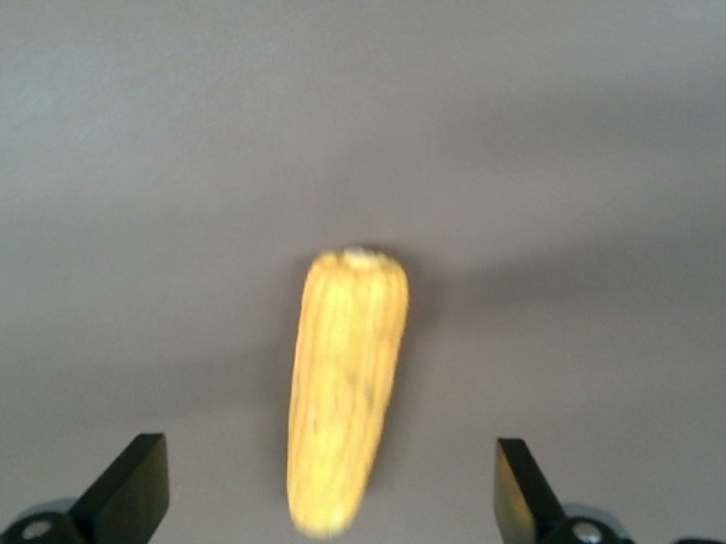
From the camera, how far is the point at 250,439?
1.090ft

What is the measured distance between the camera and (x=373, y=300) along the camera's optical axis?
0.841 feet

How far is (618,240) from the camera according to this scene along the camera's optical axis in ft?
0.930

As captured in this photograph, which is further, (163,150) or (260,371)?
(260,371)

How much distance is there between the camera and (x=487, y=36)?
0.257m

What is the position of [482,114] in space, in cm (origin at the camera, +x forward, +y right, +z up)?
(26.8, 5.9, 7.7)

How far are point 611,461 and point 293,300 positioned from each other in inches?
8.06

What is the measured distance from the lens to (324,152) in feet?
0.914

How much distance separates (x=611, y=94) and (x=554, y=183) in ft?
0.162

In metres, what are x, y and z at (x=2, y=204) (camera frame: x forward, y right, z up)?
(0.296, -0.192, 0.036)

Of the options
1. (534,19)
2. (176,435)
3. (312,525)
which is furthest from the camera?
(176,435)

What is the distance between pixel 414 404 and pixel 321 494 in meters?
0.070

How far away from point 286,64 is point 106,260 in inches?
5.64

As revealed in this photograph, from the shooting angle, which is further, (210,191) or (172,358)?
(172,358)

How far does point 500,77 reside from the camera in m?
0.263

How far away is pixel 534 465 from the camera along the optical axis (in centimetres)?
13.2

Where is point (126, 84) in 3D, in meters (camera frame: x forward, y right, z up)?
(0.274, -0.117, 0.093)

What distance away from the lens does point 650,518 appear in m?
0.334

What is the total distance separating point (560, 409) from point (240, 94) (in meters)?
0.242

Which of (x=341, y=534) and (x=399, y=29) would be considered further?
(x=341, y=534)

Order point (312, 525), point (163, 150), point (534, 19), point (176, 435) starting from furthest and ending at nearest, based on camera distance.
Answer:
point (176, 435) → point (312, 525) → point (163, 150) → point (534, 19)

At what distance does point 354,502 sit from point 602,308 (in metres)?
0.168

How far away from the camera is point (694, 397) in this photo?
1.011 ft
